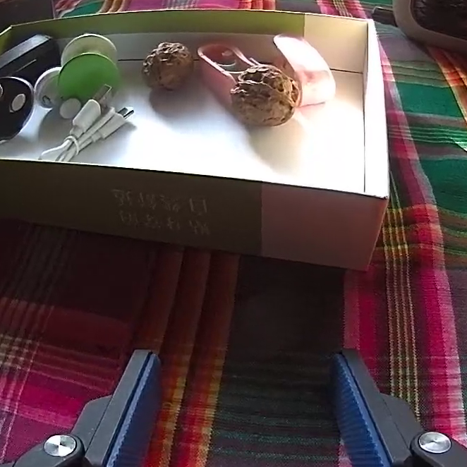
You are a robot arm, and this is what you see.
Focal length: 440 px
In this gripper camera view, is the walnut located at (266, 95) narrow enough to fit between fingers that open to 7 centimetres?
Yes.
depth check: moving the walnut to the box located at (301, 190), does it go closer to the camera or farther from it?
closer
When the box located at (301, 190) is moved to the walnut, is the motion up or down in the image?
up
